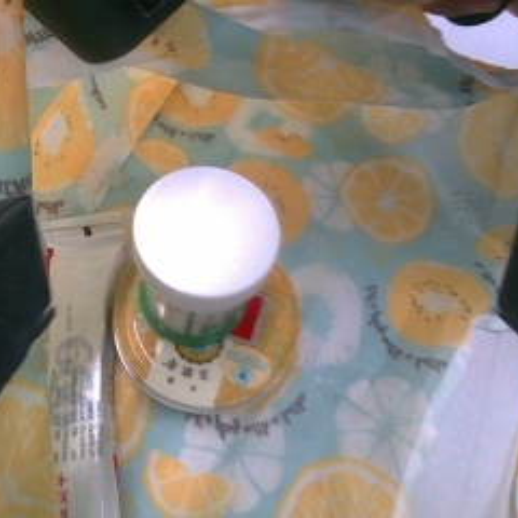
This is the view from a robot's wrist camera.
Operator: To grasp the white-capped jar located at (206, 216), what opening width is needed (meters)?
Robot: 0.037
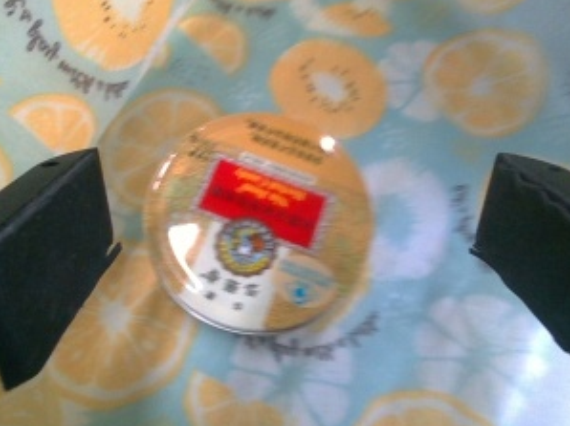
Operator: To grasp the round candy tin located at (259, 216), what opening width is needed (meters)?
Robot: 0.069
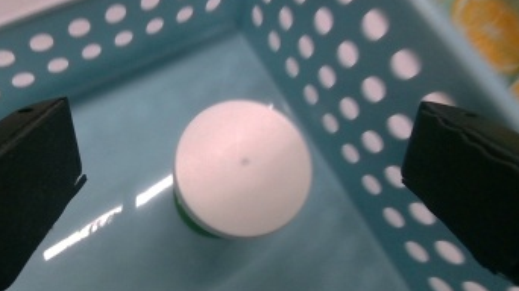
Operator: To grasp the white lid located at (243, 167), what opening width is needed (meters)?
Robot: 0.039
